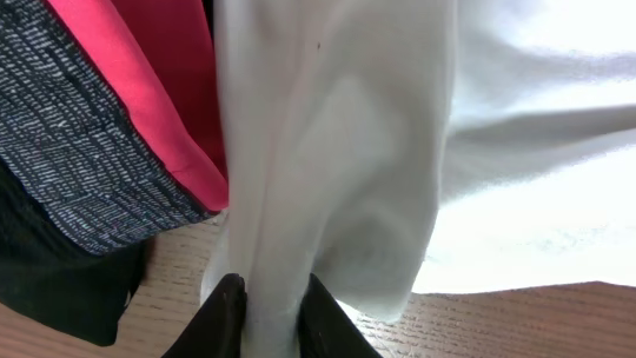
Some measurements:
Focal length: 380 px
In the photo, the white cloth located at 342,40 is found to the right of the gripper.
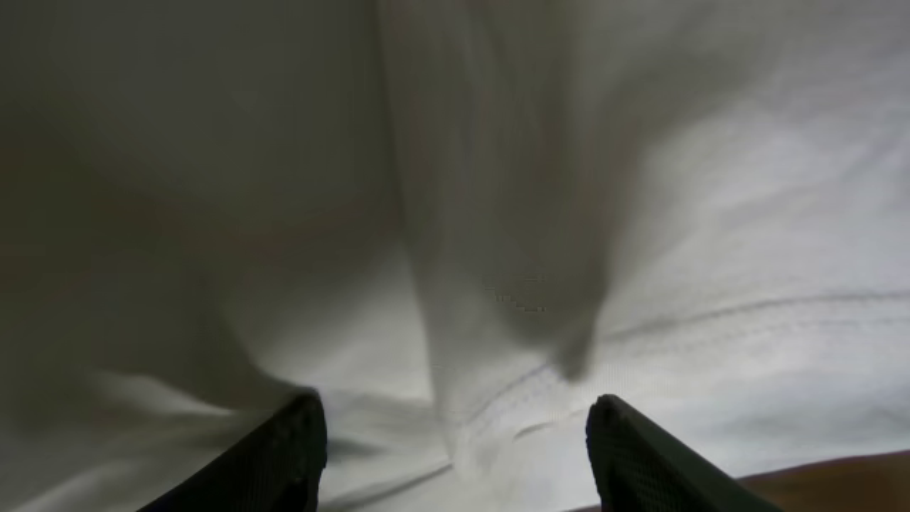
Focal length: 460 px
In the photo, the white garment located at 630,157 is found to the right of the gripper.
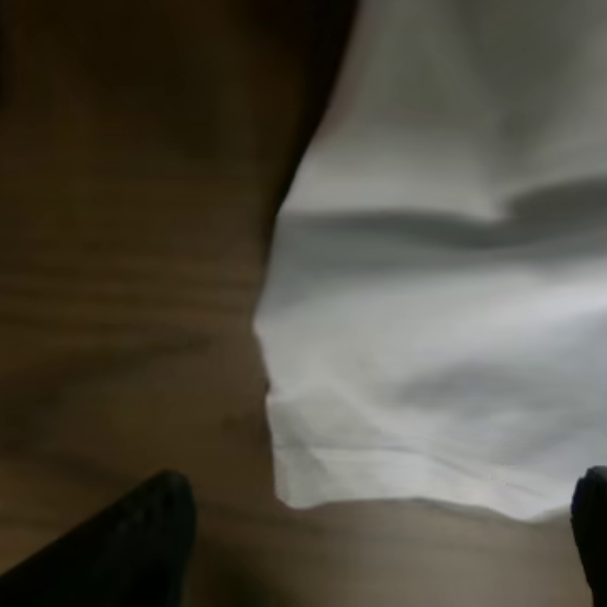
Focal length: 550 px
In the photo, the white cloth located at 596,270 is found to the right of the gripper.
